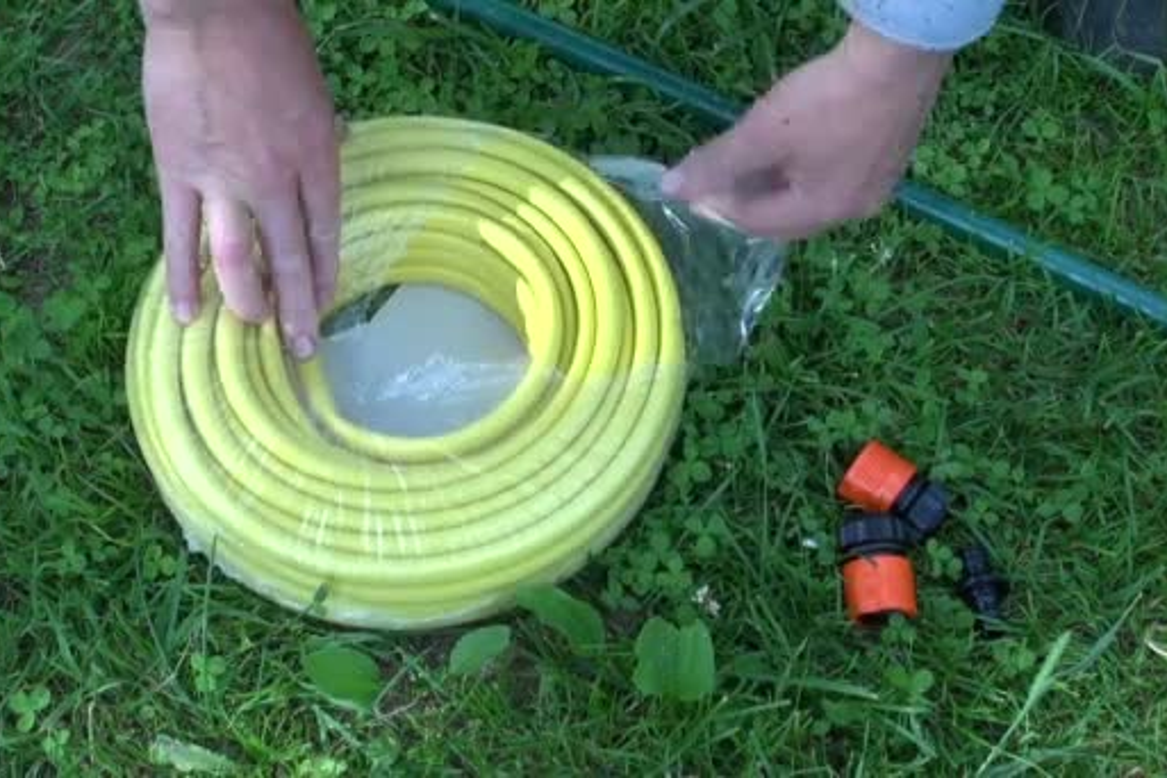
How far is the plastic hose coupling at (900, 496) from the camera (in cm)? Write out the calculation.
Opposite edges: (850, 463), (942, 524)
Actual size ≈ 14.8 cm
Apparent size = √((942 − 850)² + (524 − 463)²) = 110 px
Focal length ≈ 1860 px
Depth = focal length × actual size ÷ apparent size = 1860 × 14.8 ÷ 110 = 250.3 cm
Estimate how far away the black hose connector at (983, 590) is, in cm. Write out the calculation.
Opposite edges: (961, 552), (1002, 620)
Actual size ≈ 10.6 cm
Apparent size = √((1002 − 961)² + (620 − 552)²) = 79 px
Depth = focal length × actual size ÷ apparent size = 1860 × 10.6 ÷ 79 = 249.6 cm
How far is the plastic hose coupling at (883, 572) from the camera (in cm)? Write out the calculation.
Opposite edges: (877, 513), (877, 619)
Actual size ≈ 13.9 cm
Apparent size = 619 − 513 = 106 px
Depth = focal length × actual size ÷ apparent size = 1860 × 13.9 ÷ 106 = 243.9 cm
